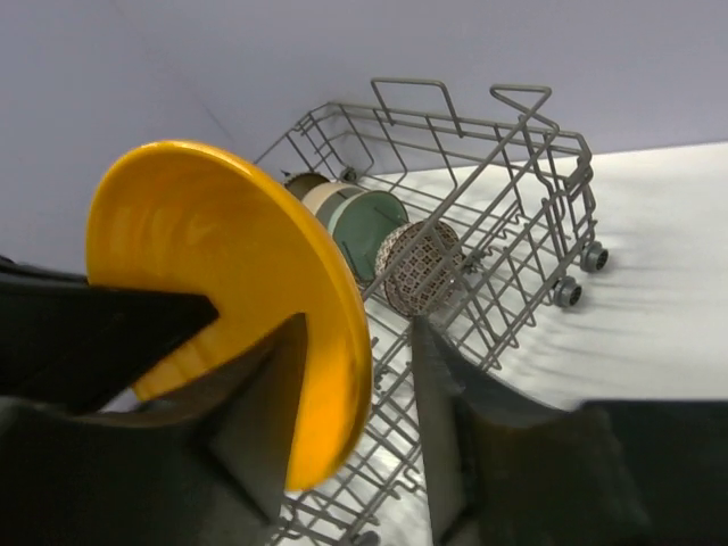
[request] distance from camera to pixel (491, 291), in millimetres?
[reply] Approximately 472 millimetres
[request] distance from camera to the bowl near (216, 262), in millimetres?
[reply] Approximately 182 millimetres
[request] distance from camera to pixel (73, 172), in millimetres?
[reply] Approximately 672 millimetres
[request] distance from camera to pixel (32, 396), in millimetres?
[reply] Approximately 160 millimetres
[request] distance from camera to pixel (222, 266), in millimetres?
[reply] Approximately 182 millimetres
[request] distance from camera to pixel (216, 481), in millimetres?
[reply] Approximately 68 millimetres
